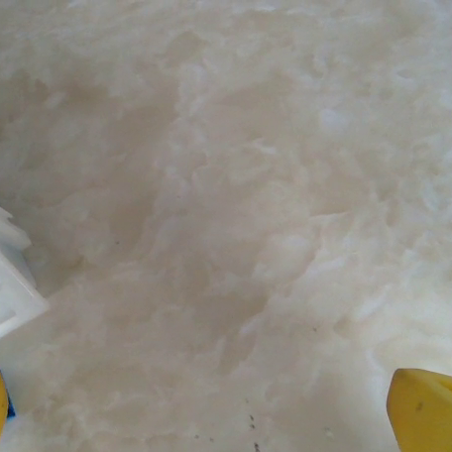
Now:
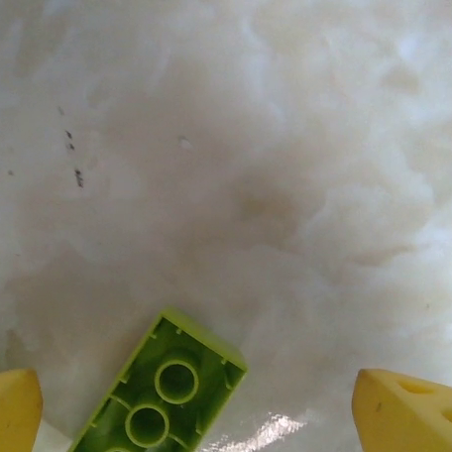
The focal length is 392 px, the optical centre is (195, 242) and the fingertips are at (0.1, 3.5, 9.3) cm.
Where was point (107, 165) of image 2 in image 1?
[277, 441]
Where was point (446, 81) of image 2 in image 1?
out of view
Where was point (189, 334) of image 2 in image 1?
out of view
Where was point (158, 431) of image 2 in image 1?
out of view
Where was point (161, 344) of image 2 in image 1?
out of view
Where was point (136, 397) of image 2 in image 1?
out of view
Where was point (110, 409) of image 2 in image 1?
out of view
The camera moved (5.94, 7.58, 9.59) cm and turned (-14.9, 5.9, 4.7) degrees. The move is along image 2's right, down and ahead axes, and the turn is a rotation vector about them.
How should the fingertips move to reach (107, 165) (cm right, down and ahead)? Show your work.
In image 1: (277, 441)
Lens distortion: small
With the camera's turn undone = (277, 441) rotated by (14.9, -5.9, -4.7) degrees = (241, 318)
Parallax in y = 318 - 165 = 153 px
Pixels from centre = 318 - 242 = 76 px
Depth = (focal length · move down - pixels from centre · move ahead) / parallax = (392 · 7.58 - 76 · 9.59) / 153 = (2971.36 - 728.84) / 153 = 2242.52 / 153 = 14.7 cm
Right of the camera = (x - centre x) · depth / focal length = (107 - 195) · 14.7 / 392 = -3.3 cm
Down from the camera = (y - centre y) · depth / focal length = (165 - 242) · 14.7 / 392 = -2.9 cm
Offset = (right, down, depth) - fingertips = (-3.3, -2.9, 14.7) - (0.1, 3.5, 9.3) = (-3.4, -6.4, 5.4) cm
Would closing now pinch that exact spot? no
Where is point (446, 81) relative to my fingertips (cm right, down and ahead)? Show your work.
In image 1: out of view, so can't triangulate
Estimated depth ≈ 13.9 cm
Right of the camera ≈ 9.1 cm
Down from the camera ≈ -5.8 cm
Offset = (right, down, depth) - fingertips = (9.1, -5.8, 13.9) - (0.1, 3.5, 9.3) = (9.0, -9.3, 4.6) cm
Would closing now pinch that exact spot? no
